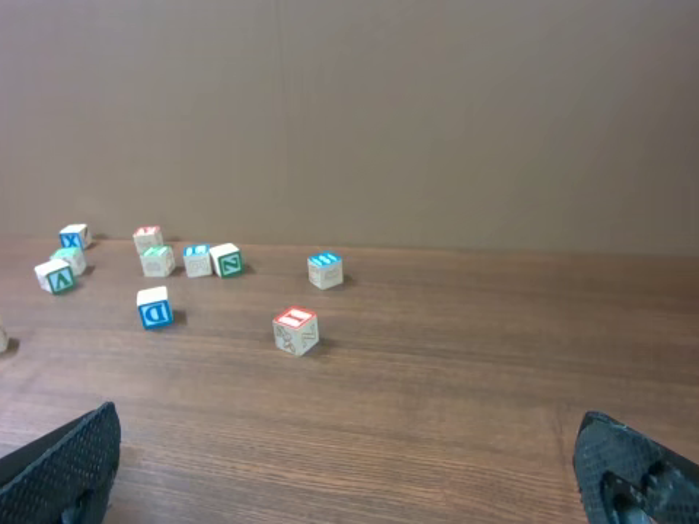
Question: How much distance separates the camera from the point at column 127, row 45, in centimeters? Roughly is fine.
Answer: 58cm.

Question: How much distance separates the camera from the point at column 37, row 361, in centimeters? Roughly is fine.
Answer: 44cm.

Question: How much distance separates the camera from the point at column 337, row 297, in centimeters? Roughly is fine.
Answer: 51cm.

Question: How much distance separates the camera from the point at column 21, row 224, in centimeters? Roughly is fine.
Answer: 75cm.

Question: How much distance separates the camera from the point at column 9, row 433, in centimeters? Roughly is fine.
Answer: 36cm.

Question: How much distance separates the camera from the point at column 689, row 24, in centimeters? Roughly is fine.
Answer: 46cm.

